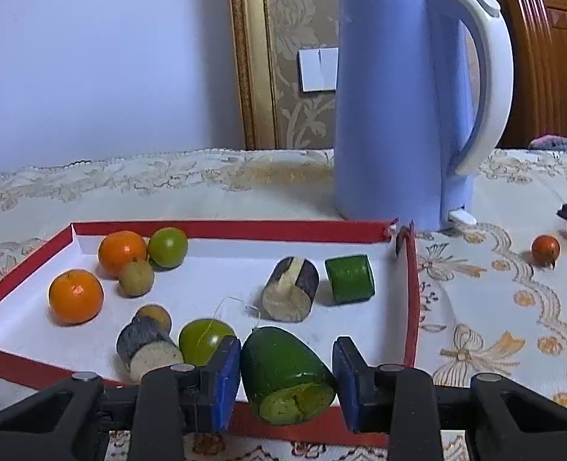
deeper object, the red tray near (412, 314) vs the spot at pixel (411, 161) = spot at pixel (411, 161)
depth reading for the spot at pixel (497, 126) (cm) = 32.7
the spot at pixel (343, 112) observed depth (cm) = 41.8
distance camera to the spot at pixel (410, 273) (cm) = 29.7
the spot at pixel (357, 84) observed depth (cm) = 38.9
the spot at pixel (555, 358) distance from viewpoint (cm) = 23.9
